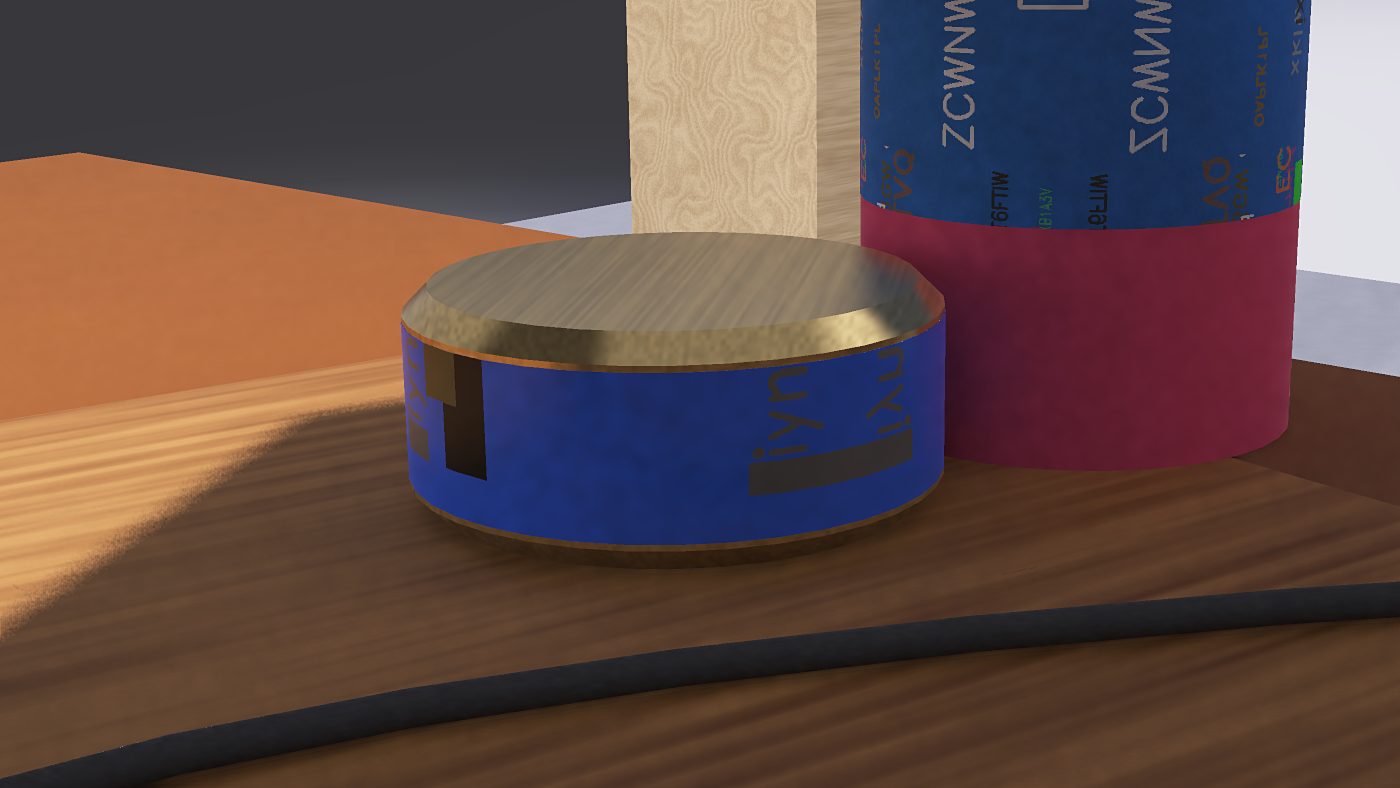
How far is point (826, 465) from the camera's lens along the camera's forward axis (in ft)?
0.998

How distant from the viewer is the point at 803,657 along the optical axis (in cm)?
26.5

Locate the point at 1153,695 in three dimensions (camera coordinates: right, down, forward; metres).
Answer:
(0.055, 0.036, 0.258)

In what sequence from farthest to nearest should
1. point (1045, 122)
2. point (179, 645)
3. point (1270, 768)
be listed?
1. point (1045, 122)
2. point (179, 645)
3. point (1270, 768)

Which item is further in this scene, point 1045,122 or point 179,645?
point 1045,122

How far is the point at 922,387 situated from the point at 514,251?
0.258 feet

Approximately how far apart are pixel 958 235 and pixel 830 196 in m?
1.801

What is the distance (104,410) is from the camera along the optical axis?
15.68 inches

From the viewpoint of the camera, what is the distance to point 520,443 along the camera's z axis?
0.303m

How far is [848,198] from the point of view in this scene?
2.159m

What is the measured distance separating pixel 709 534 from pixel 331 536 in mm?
61

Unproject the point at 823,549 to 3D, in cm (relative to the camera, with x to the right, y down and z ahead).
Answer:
(1.8, 2.3, 31.2)

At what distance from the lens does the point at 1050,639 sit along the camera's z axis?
272 millimetres

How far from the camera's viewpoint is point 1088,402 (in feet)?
1.136

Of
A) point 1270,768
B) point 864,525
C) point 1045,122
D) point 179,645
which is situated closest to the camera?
point 1270,768

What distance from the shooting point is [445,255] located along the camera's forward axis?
1.783 ft

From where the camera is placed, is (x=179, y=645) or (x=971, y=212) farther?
(x=971, y=212)

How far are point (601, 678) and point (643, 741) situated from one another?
1.3 centimetres

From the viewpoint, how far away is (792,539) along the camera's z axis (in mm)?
304

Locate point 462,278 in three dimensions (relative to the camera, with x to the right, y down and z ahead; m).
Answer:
(-0.037, -0.018, 0.336)

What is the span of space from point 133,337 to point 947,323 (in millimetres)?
194

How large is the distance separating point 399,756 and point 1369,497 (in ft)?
0.549

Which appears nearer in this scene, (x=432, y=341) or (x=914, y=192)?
(x=432, y=341)
